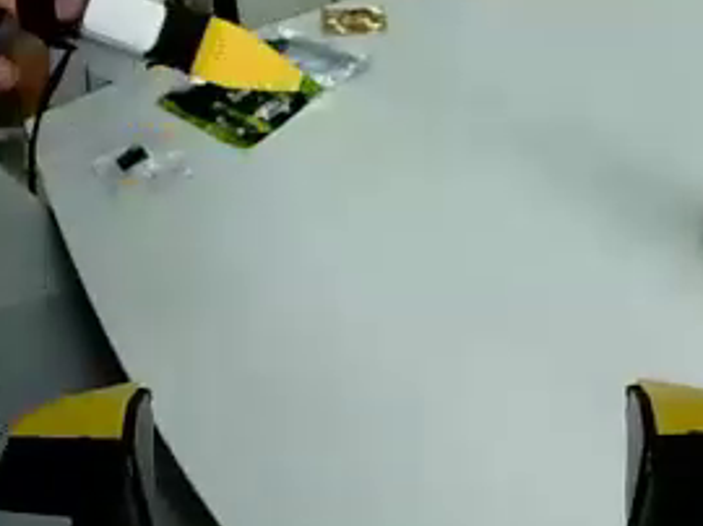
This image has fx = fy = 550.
shallower of pixel <178, 24> and pixel <373, 207>: pixel <178, 24>
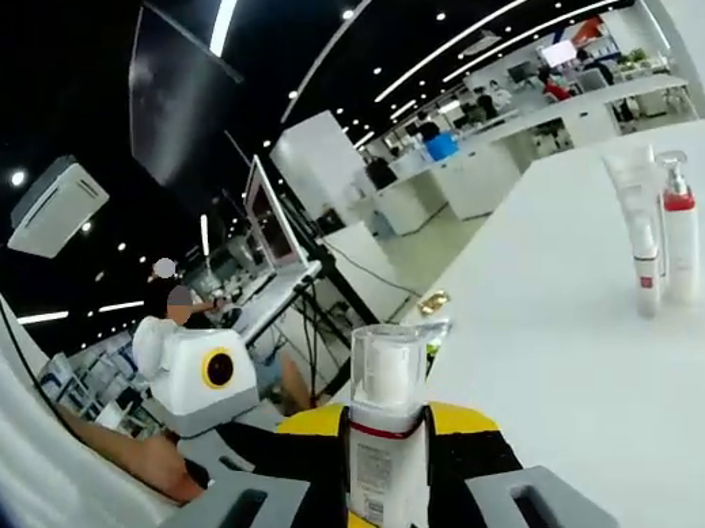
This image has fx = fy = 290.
shallower of pixel <366, 212> and pixel <462, 243>: pixel <462, 243>
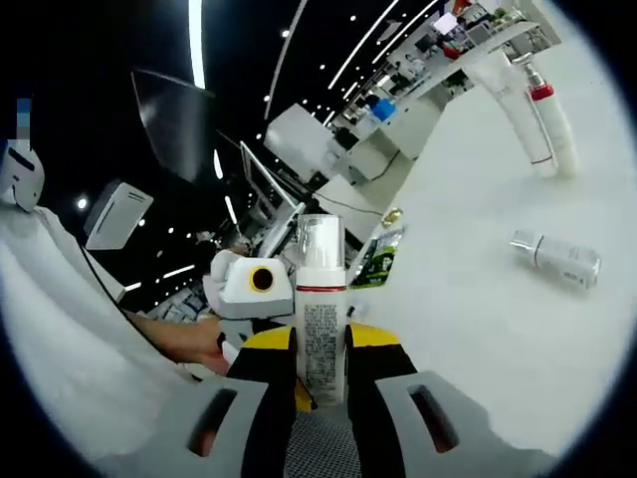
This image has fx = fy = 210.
shallower of pixel <434, 155> and the pump bottle at <320, 314>: pump bottle at <320, 314>
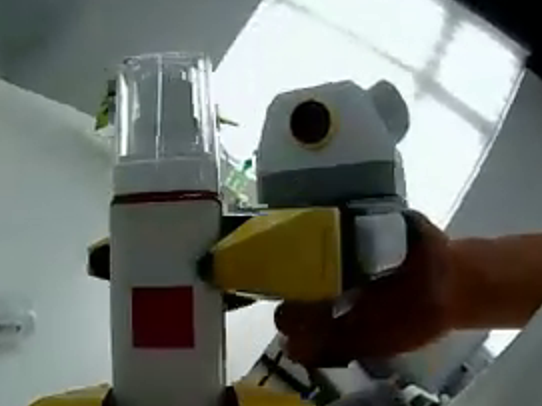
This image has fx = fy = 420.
shallower of pixel <7, 19> and the upright white pump bottle at <167, 283>: upright white pump bottle at <167, 283>
